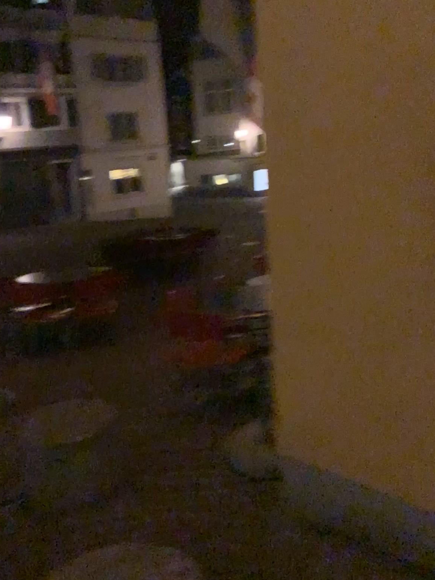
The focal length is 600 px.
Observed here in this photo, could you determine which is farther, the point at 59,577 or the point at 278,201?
the point at 278,201

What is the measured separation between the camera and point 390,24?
191 cm

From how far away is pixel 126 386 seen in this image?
4.73 metres

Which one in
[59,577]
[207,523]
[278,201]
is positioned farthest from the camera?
[207,523]

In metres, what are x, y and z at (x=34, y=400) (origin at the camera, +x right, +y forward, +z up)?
(-1.39, 4.56, -0.84)

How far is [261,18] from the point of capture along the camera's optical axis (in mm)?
2230

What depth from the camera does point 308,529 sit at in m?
2.59

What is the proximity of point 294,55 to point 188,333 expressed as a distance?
225cm

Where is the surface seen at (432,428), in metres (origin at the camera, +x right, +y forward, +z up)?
(0.75, 2.15, -0.48)

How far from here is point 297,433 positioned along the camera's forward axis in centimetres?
260

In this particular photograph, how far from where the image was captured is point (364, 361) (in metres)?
2.28

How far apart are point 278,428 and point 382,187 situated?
1236 mm

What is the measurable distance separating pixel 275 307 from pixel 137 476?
1355 millimetres

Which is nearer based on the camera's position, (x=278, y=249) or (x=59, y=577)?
(x=59, y=577)

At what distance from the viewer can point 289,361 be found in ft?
8.36

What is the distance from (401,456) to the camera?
7.43 feet

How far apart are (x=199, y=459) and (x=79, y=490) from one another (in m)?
0.72

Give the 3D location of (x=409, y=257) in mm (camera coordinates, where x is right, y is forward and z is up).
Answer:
(651, 2054, 111)

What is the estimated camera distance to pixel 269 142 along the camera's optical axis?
7.72 feet

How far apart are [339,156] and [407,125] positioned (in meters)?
0.27

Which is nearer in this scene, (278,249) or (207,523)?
(278,249)

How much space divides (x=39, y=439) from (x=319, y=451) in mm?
1359

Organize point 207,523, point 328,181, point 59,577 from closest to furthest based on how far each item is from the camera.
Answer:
point 59,577 < point 328,181 < point 207,523
